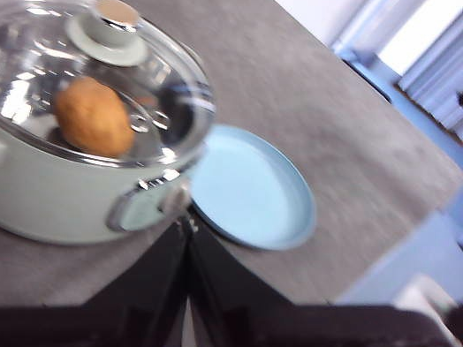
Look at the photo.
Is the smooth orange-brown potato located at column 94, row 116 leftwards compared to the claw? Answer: Yep.
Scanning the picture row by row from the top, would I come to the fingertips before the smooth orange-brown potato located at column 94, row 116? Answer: Nope.
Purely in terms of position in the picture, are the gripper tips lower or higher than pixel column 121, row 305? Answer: Higher.
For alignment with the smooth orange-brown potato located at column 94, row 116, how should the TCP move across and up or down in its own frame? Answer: Left 8.5 cm; down 3.1 cm.
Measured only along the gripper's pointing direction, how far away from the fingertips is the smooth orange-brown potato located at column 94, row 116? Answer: Approximately 24.2 cm.
